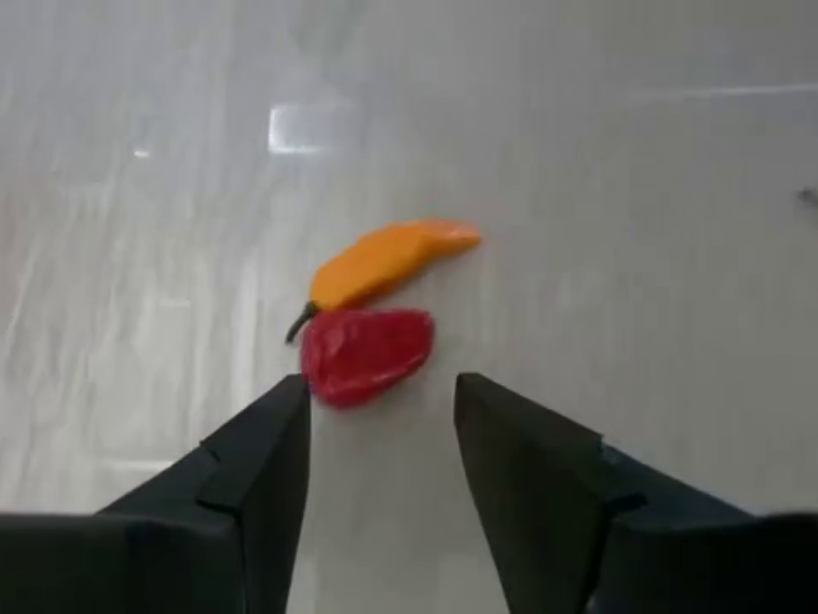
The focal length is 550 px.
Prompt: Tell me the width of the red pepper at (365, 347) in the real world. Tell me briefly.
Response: Looks like 3.2 cm.

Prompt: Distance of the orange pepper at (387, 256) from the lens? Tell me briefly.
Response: Somewhere near 15.8 cm.

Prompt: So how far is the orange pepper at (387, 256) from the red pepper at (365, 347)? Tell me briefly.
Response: 3.0 cm or so.

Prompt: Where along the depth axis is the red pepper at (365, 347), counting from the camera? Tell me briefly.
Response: The depth is 14.4 cm.

